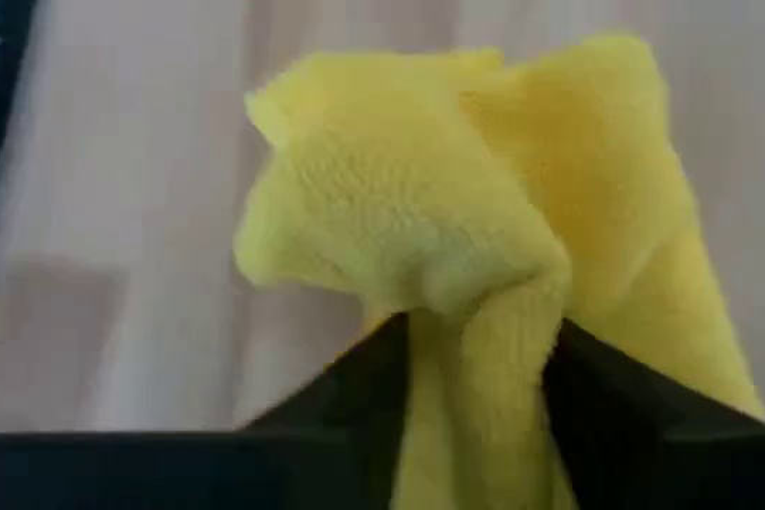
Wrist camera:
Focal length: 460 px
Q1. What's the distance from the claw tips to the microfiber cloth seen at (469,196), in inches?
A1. roughly 1.5 inches

